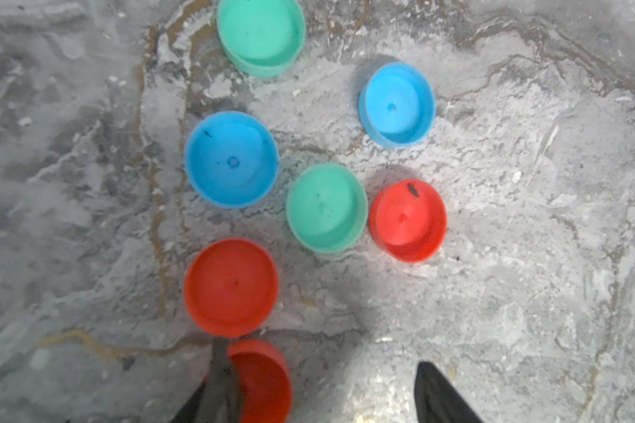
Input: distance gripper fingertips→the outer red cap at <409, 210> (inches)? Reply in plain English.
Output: The straight-line distance between the gripper tips and the outer red cap at <409, 210> is 2.3 in.
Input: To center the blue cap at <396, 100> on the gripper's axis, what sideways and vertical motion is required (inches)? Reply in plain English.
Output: The gripper is lined up with the blue cap at <396, 100> once it moves 1.0 in to the right and 2.5 in up.
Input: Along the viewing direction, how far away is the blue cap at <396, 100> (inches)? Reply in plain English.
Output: The blue cap at <396, 100> sits 4.6 in from the camera.
